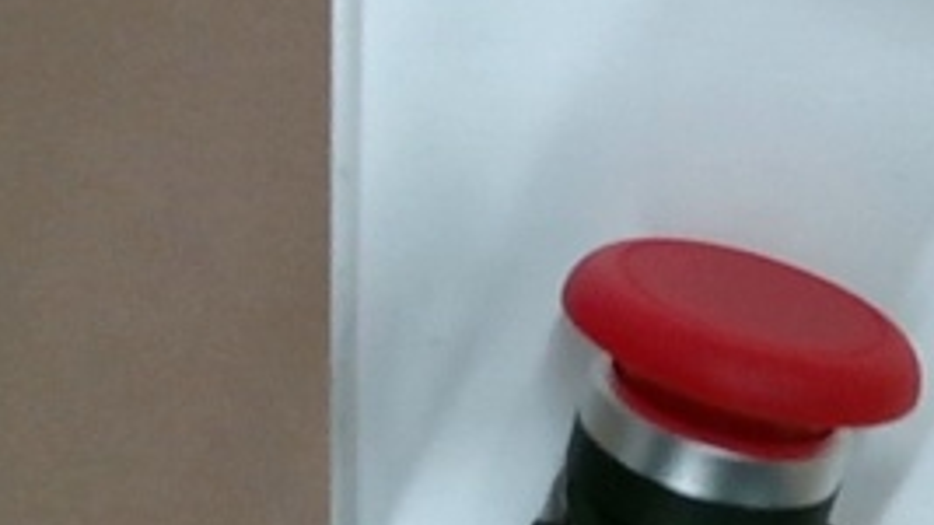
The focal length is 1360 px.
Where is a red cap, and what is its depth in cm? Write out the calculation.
Location: (739, 351)
Edges: (564, 298), (913, 401)
Size in pixels = √((913 − 564)² + (401 − 298)²) = 364 px
True size ≈ 4.3 cm
Depth = focal length × true size / size in pixels = 1360 × 4.3 / 364 = 16.1 cm
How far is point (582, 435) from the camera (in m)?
0.164
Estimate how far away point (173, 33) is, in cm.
29.5
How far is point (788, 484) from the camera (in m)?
0.160
